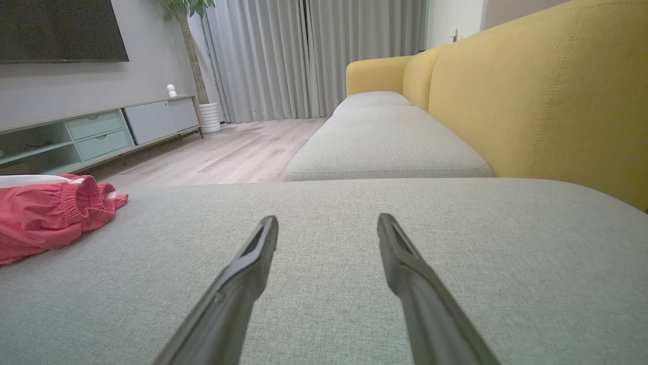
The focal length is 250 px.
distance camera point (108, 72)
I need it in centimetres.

221.1

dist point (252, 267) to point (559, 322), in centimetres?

24.2

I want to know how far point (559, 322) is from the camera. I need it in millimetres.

185

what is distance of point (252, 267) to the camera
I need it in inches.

3.2

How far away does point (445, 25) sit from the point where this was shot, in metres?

2.147

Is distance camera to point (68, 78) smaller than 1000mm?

No.

